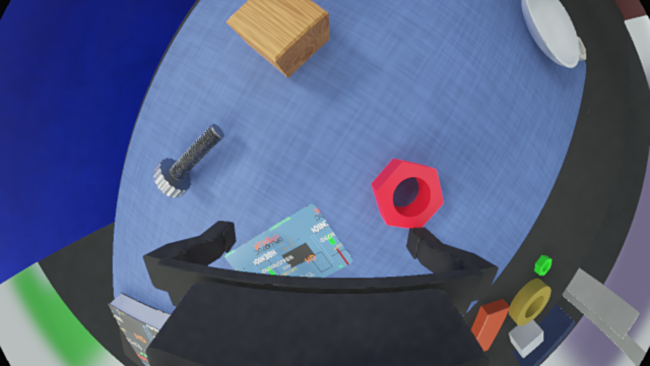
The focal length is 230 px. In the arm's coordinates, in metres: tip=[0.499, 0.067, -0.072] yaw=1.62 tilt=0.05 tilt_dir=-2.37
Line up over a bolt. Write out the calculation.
Bolt: pixel (176, 174)
Spot straight below the gripper: (323, 221)
Error right in the image ≈ -0.099 m
Error up in the image ≈ 0.033 m
Image right, in the arm's axes = (cos(yaw), sin(yaw)) = (cos(1.62), sin(1.62)) = (-0.049, 0.999)
Image up, in the arm's axes = (-sin(yaw), cos(yaw)) = (-0.999, -0.049)
Move = error right * image right + error up * image up = -0.099 * (-0.049, 0.999) + 0.033 * (-0.999, -0.049) = (-0.028, -0.101) m
Goal = tip + move = (0.499, 0.067) + (-0.028, -0.101) = (0.471, -0.034) m
Length of the move = sqrt((-0.028)^2 + (-0.101)^2) = 0.105 m
Lined up before moving (within 0.02 m)? 0.105 >= 0.02, so no
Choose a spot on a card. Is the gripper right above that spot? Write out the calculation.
Card: pixel (294, 248)
Spot straight below the gripper: (323, 221)
Error right in the image ≈ -0.020 m
Error up in the image ≈ -0.022 m
Image right, in the arm's axes = (cos(yaw), sin(yaw)) = (cos(1.62), sin(1.62)) = (-0.049, 0.999)
Image up, in the arm's axes = (-sin(yaw), cos(yaw)) = (-0.999, -0.049)
Move = error right * image right + error up * image up = -0.020 * (-0.049, 0.999) + (-0.022) * (-0.999, -0.049) = (0.023, -0.019) m
Goal = tip + move = (0.499, 0.067) + (0.023, -0.019) = (0.522, 0.048) m
Length of the move = sqrt(0.023^2 + (-0.019)^2) = 0.030 m
Lined up (within 0.02 m)? 0.030 >= 0.02, so no
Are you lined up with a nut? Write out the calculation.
Nut: pixel (421, 201)
Spot straight below the gripper: (323, 221)
Error right in the image ≈ 0.063 m
Error up in the image ≈ 0.019 m
Image right, in the arm's axes = (cos(yaw), sin(yaw)) = (cos(1.62), sin(1.62)) = (-0.049, 0.999)
Image up, in the arm's axes = (-sin(yaw), cos(yaw)) = (-0.999, -0.049)
Move = error right * image right + error up * image up = 0.063 * (-0.049, 0.999) + 0.019 * (-0.999, -0.049) = (-0.022, 0.062) m
Goal = tip + move = (0.499, 0.067) + (-0.022, 0.062) = (0.477, 0.129) m
Length of the move = sqrt((-0.022)^2 + 0.062^2) = 0.066 m
Lined up (within 0.02 m)? 0.066 >= 0.02, so no
